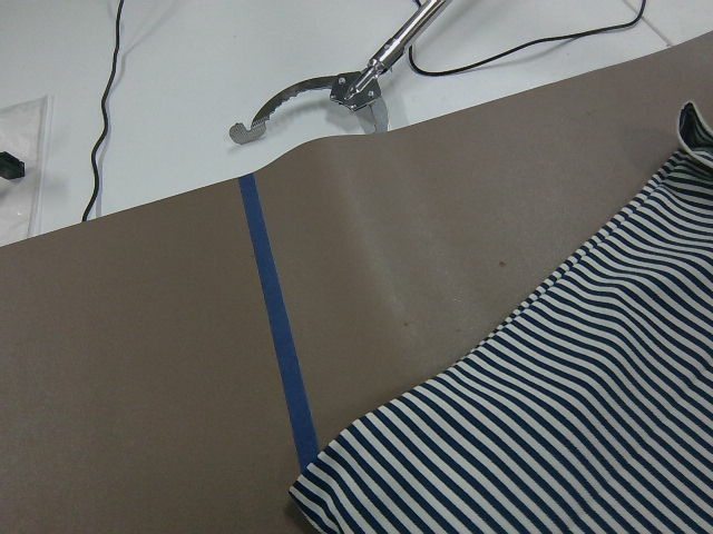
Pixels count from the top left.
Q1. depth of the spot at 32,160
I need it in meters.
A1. 0.519m

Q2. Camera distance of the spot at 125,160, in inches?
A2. 19.8in

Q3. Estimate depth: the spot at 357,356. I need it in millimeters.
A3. 257mm

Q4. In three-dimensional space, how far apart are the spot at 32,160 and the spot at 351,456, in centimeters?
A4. 48.0cm

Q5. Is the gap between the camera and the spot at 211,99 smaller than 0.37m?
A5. no

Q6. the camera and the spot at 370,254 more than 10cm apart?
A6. yes

